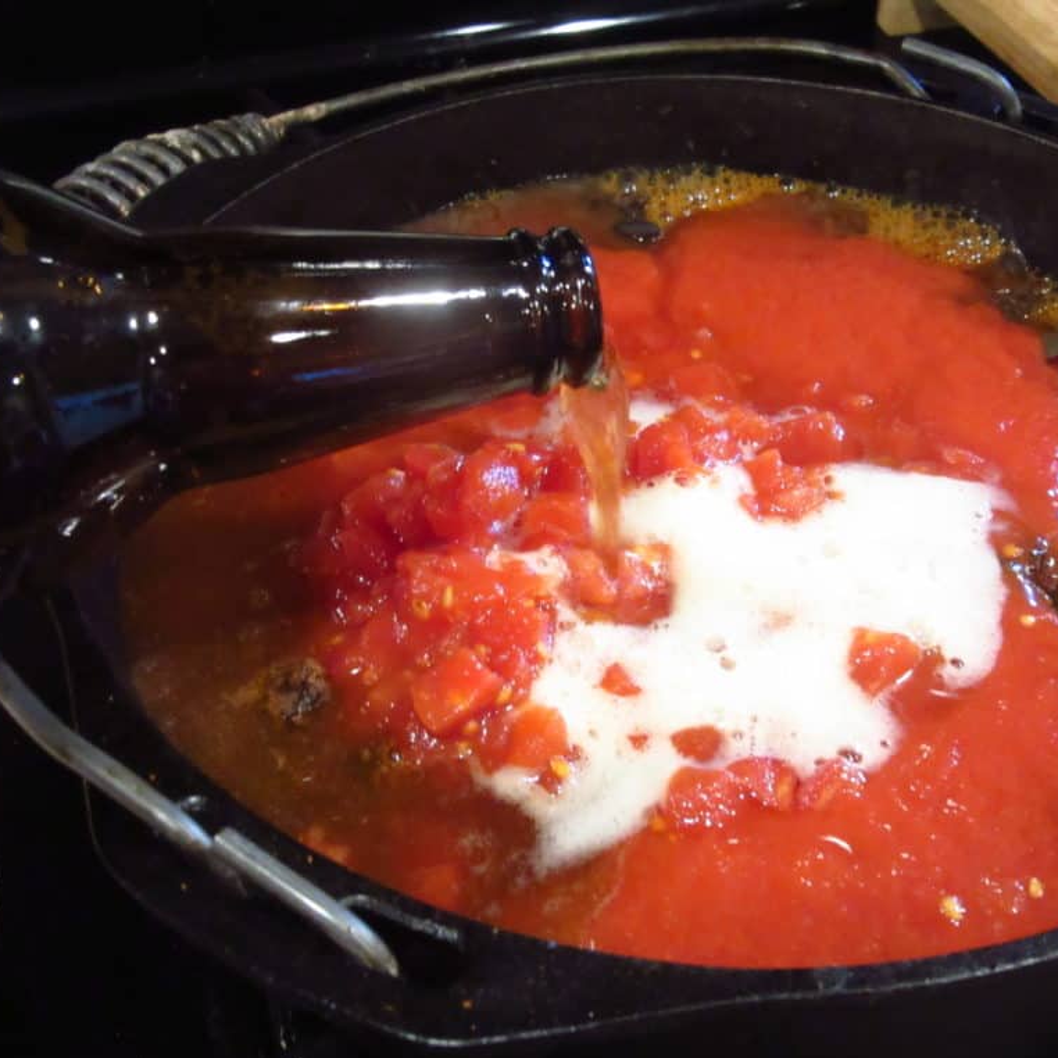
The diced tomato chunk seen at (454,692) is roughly 1.2 cm across.
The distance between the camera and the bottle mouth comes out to 31.1 cm.
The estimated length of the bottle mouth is 2.7 cm.
